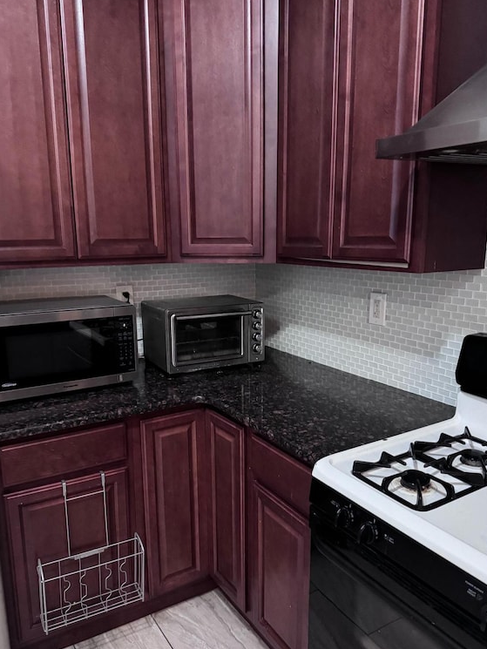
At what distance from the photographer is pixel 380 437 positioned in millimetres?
1514

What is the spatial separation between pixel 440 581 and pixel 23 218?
1.62m

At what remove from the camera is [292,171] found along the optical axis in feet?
6.17

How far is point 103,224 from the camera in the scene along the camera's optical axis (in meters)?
1.93

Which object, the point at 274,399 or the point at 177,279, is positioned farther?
the point at 177,279

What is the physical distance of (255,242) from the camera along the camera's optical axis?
2013mm

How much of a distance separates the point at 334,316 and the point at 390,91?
36.2 inches

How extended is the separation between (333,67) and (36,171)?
1.03 meters

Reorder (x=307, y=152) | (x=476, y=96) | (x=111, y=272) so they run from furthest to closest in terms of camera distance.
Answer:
1. (x=111, y=272)
2. (x=307, y=152)
3. (x=476, y=96)

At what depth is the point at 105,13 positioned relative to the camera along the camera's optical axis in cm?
183

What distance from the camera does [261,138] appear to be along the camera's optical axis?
1.94 metres

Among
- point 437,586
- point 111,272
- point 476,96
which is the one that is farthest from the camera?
point 111,272

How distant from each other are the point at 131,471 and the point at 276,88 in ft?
4.74

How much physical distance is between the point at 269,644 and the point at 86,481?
83cm

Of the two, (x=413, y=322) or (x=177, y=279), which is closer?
(x=413, y=322)

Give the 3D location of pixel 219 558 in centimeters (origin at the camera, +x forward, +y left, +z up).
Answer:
(200, 9, -90)

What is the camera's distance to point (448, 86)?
143 centimetres

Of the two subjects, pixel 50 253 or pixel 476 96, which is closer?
pixel 476 96

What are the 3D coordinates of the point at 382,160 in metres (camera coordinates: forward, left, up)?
(1.53, -0.40, 0.47)

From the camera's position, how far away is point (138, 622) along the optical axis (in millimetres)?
1980

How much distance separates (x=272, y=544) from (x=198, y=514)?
0.43 meters

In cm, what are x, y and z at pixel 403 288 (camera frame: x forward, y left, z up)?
(186, -56, 12)

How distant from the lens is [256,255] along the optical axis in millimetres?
2025
